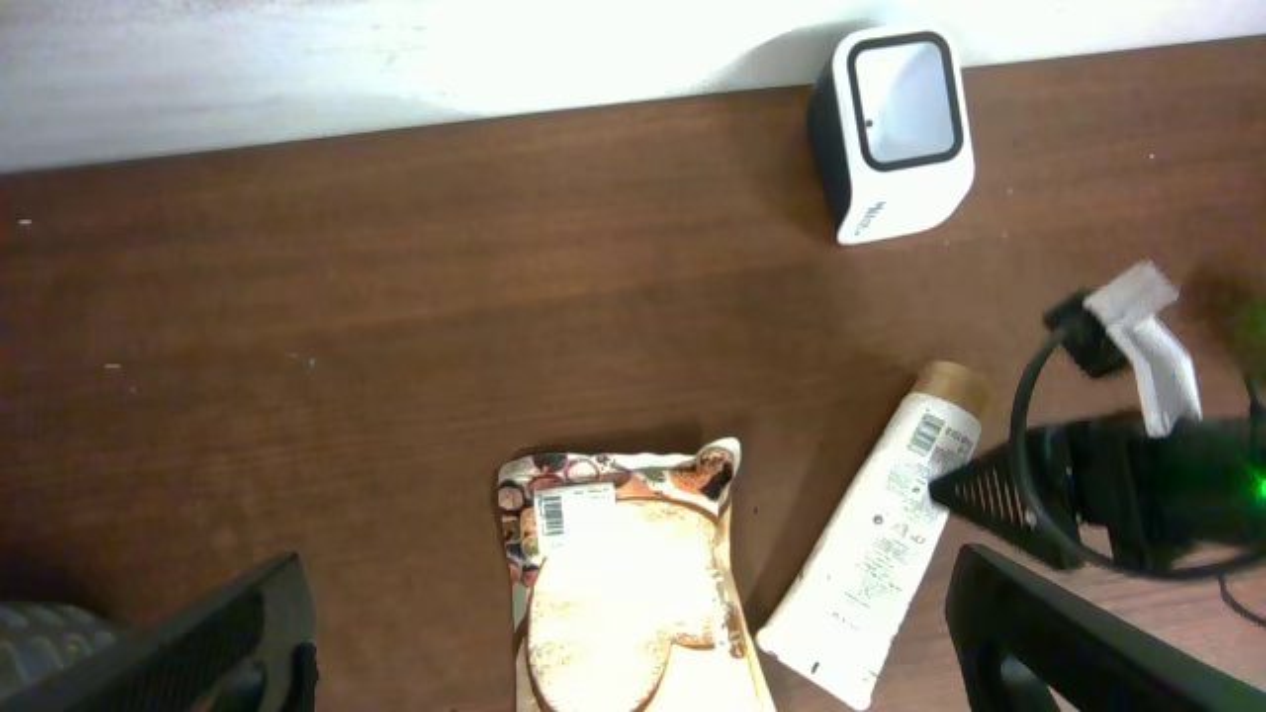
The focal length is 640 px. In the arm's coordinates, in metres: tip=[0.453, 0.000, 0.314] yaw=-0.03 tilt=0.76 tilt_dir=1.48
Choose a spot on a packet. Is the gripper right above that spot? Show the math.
Packet: at (630, 625)
Where the gripper would land: (604, 563)
Offset right in the picture ≈ 0.016 m
Offset up in the picture ≈ -0.035 m
Picture right, in the arm's axes = (cos(yaw), sin(yaw)) = (cos(-0.03), sin(-0.03)) = (1.000, -0.030)
Picture up, in the arm's axes = (-sin(yaw), cos(yaw)) = (0.030, 1.000)
Move = offset right × picture right + offset up × picture up = 0.016 × (1.000, -0.030) + (-0.035) × (0.030, 1.000) = (0.015, -0.035) m
Goal = tip + move = (0.453, 0.000) + (0.015, -0.035) = (0.468, -0.035) m
Length of the move = √(0.015² + (-0.035)²) = 0.038 m
Lined up (within 0.02 m)? 0.038 ≥ 0.02, so no
